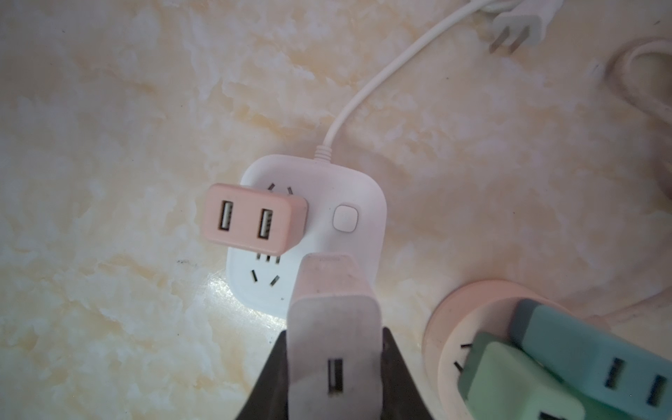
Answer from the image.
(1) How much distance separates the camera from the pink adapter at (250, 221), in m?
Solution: I'd say 0.105 m.
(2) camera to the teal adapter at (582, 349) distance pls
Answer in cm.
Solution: Somewhere near 10.3 cm.
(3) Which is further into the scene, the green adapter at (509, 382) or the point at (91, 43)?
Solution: My answer is the point at (91, 43).
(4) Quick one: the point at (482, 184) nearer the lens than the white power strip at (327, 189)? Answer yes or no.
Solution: no
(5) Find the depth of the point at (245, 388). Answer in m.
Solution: Its depth is about 0.187 m.
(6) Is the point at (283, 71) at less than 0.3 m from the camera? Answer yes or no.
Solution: yes
